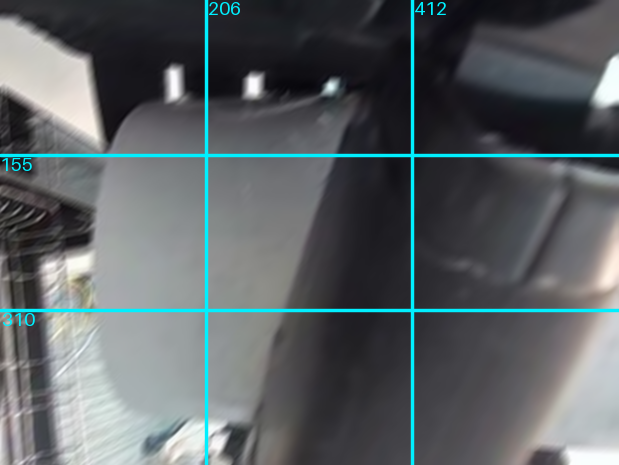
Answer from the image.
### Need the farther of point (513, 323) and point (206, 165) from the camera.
point (206, 165)

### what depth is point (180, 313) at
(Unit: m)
0.085 m

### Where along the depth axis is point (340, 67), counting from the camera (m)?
0.073 m

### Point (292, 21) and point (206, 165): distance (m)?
0.033 m

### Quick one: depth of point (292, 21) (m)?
0.059 m

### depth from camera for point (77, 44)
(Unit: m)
0.075 m

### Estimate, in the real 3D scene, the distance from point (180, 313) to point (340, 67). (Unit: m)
0.047 m

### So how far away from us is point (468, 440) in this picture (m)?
0.060 m

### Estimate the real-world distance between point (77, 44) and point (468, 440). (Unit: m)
0.075 m

